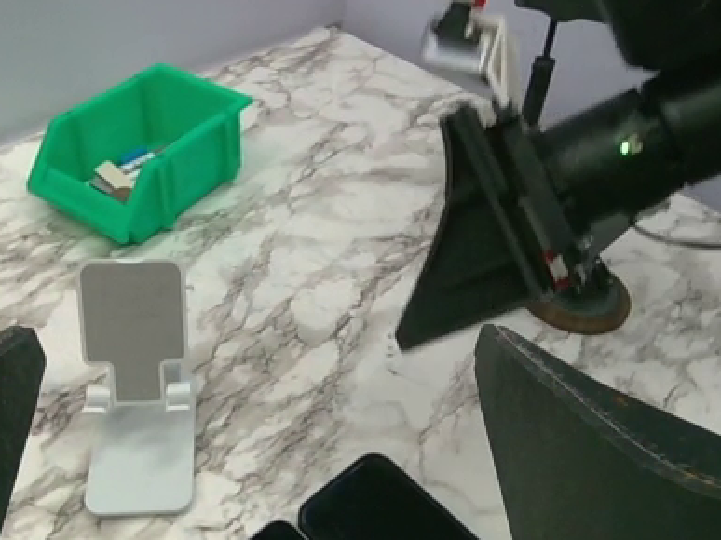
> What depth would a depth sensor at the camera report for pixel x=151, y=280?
43.1 cm or so.
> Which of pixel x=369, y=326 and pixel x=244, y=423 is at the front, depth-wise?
Should be pixel x=244, y=423.
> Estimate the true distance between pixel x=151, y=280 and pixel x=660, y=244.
Roughly 48.2 cm in a straight line.
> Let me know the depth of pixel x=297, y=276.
61.4 cm, roughly.
